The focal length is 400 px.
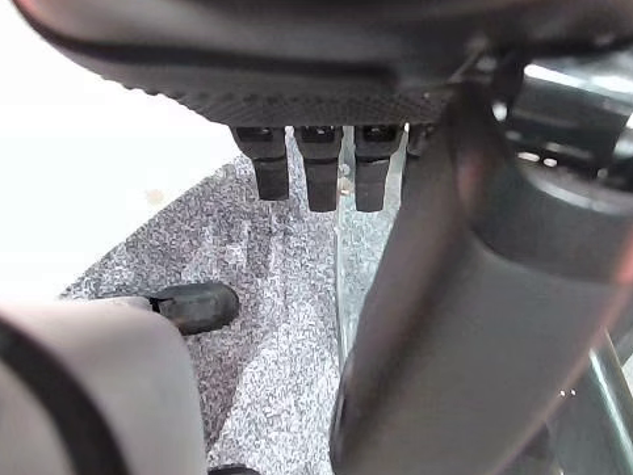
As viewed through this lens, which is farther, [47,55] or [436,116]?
[47,55]

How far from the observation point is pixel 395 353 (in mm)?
77

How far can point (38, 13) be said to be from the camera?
2.32 inches

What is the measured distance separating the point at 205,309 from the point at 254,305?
76 mm

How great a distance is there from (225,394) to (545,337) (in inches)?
23.05

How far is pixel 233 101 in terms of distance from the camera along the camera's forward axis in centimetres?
7.6

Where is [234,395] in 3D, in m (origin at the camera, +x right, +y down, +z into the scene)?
(-0.117, 0.228, 0.588)

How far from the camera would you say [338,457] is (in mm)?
104

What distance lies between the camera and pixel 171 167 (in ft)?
1.985

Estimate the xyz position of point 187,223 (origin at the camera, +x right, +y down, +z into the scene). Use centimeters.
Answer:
(-19.1, -2.1, 60.0)

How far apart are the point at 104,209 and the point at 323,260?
1.073 feet

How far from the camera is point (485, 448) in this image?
0.081 meters

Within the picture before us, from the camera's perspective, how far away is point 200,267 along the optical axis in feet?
1.960

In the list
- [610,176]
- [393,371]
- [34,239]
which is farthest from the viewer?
[34,239]

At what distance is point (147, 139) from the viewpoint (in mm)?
602

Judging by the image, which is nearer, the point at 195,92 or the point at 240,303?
the point at 195,92

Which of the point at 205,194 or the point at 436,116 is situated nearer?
the point at 436,116

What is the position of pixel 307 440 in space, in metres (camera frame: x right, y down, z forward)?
(-0.011, 0.300, 0.601)

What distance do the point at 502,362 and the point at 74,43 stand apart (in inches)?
3.41

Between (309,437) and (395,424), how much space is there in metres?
0.578

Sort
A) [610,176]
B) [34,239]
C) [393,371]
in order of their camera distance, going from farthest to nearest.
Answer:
[34,239] → [393,371] → [610,176]

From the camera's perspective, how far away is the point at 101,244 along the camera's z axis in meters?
0.572

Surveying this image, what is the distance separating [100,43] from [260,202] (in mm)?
571
